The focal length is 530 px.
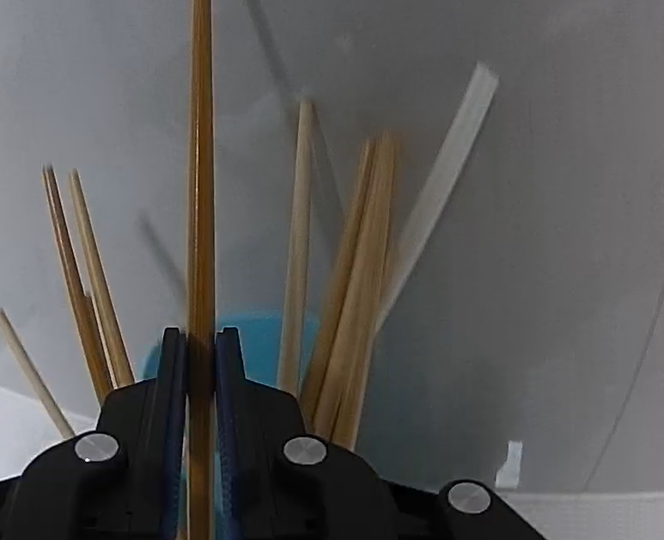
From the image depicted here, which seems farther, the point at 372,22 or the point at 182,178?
the point at 182,178

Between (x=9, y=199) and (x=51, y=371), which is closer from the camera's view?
(x=9, y=199)

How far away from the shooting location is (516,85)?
0.157 metres

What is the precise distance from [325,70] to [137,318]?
6.69 inches

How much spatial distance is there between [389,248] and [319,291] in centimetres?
5.7

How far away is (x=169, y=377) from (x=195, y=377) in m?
0.020

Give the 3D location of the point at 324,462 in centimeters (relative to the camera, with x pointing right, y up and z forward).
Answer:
(0.0, -3.0, 7.9)

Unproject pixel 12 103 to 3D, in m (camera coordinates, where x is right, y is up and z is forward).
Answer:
(-0.147, 0.077, 0.207)

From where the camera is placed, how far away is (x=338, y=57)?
165 millimetres

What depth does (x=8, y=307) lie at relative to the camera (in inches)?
12.02

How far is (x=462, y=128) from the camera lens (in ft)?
0.530

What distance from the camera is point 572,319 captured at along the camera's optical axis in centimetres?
20.2

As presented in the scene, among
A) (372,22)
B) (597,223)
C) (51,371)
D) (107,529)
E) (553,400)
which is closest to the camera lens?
(107,529)

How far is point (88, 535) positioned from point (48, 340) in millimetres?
291

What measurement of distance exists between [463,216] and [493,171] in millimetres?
21

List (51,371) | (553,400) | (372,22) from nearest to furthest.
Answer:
(372,22) < (553,400) < (51,371)

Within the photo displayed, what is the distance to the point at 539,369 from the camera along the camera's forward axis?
0.221 m

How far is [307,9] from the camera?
15.8 cm

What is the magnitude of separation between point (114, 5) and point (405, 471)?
0.894ft

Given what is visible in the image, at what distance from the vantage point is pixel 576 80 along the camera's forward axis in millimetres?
151

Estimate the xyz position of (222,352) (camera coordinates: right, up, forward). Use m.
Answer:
(-0.023, -0.018, 0.113)

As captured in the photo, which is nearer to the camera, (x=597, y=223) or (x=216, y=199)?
(x=597, y=223)

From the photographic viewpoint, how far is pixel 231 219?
215mm
